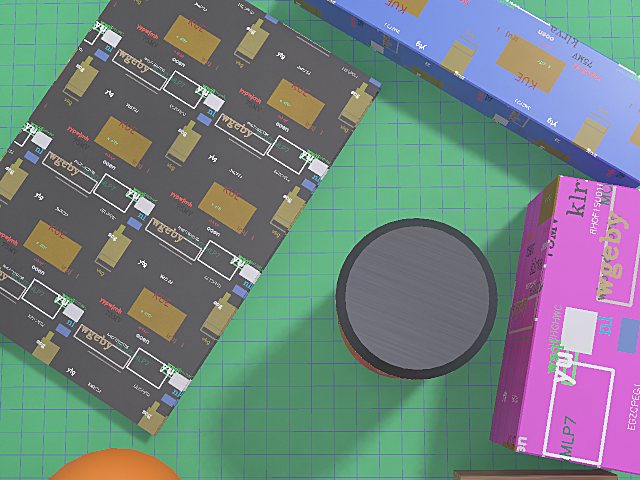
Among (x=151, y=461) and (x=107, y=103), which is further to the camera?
(x=107, y=103)

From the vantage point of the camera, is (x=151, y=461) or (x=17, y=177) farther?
(x=17, y=177)

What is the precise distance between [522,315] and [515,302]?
0.096 ft

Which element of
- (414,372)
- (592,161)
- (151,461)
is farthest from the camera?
(592,161)

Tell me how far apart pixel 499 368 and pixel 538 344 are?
8.0cm

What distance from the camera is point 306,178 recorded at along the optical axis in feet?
1.727

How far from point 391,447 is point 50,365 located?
18.1cm

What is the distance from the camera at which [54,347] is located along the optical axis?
1.700 ft

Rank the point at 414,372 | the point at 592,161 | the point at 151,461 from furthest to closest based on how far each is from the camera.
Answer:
the point at 592,161 → the point at 151,461 → the point at 414,372

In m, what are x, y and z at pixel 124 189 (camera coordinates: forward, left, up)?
(0.528, 0.103, 0.027)

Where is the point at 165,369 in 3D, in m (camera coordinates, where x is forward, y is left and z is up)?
(0.515, 0.079, -0.067)

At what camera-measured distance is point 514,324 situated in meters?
0.501

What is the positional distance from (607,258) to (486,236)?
0.093m

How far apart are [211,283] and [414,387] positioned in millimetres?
118

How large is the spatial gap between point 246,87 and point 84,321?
149 mm

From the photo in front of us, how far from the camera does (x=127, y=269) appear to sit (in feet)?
1.714

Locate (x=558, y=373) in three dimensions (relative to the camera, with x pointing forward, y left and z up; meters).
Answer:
(0.441, -0.105, -0.059)

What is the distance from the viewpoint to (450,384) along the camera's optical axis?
20.47 inches

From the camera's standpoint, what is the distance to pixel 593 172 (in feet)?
1.711

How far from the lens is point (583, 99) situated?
50.2cm

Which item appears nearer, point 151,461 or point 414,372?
point 414,372

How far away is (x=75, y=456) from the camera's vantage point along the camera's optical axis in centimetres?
52.0

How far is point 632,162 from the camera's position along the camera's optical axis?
497mm
